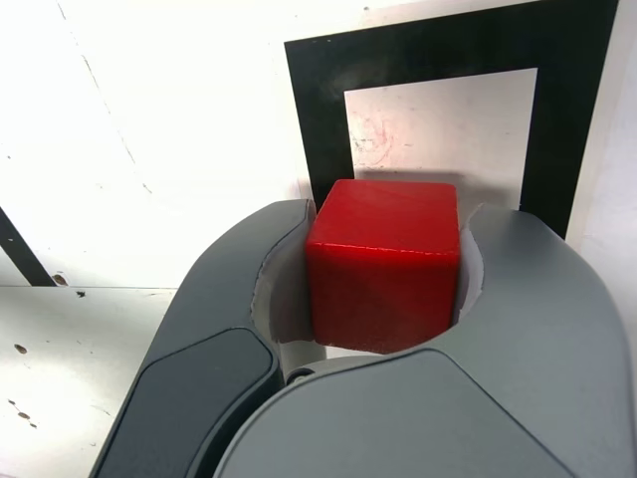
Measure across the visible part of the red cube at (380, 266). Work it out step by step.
Physical span ≈ 4.0 cm
Edge pixels: (307, 266), (459, 266)
Span in the image = 459 - 307 = 152 px
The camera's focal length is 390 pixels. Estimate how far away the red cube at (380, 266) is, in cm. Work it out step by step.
Depth = focal length × physical span / span in the image = 390 × 4.0 / 152 = 10.3 cm
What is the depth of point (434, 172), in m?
0.146
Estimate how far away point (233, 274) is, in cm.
8.9
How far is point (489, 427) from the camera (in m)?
0.052
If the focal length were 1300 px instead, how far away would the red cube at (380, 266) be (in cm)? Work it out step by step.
Depth = focal length × physical span / span in the image = 1300 × 4.0 / 152 = 34.2 cm
